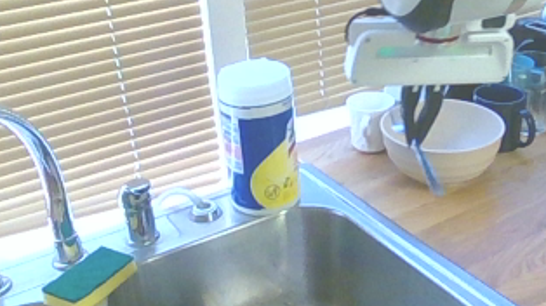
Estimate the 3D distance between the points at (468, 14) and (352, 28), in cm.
18.0
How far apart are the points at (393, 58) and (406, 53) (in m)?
0.02
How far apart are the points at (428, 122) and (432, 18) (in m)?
0.27
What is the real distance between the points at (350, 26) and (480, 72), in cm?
17.2
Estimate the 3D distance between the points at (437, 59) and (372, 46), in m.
0.08
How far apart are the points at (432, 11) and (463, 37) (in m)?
0.20
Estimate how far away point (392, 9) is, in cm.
64.5
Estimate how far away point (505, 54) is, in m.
0.82
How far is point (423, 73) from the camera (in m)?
0.82
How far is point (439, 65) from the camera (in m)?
0.82
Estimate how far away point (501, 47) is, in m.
0.81
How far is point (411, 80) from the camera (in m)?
0.83
